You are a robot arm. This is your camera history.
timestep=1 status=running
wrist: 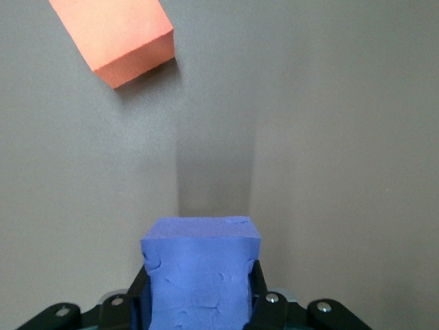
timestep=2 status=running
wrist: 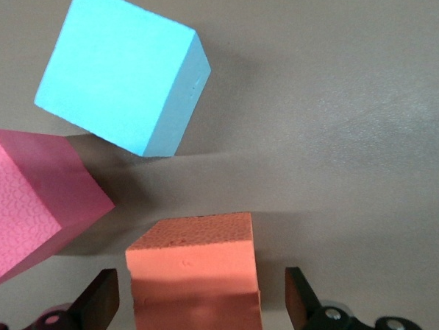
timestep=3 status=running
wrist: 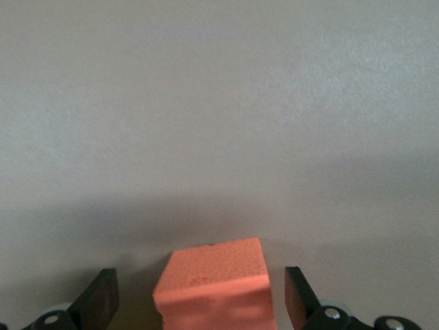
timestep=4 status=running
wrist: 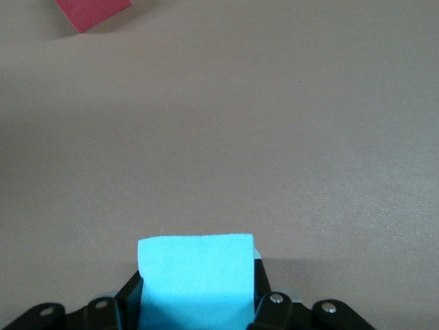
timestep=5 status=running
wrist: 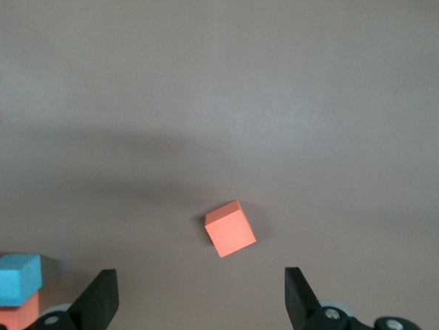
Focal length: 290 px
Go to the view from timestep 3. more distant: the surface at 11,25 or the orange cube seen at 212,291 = surface at 11,25
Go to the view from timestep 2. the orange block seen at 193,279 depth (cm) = 12
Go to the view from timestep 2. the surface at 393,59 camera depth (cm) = 17
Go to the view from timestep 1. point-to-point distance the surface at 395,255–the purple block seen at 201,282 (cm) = 23
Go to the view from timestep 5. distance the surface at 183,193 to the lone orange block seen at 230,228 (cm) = 11
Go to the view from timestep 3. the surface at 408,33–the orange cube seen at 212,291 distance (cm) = 20
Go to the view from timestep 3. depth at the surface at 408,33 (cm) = 19
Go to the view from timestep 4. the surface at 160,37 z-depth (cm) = 26
